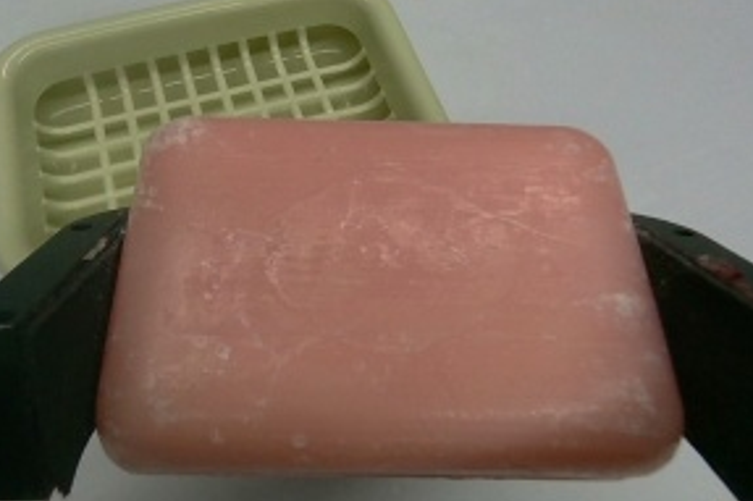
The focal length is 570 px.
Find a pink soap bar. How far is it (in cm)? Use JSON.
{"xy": [386, 316], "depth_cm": 7.3}
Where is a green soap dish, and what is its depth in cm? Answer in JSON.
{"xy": [282, 51], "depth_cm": 18.7}
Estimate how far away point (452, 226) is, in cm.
7.9
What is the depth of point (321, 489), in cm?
14.3
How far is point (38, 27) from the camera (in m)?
0.208
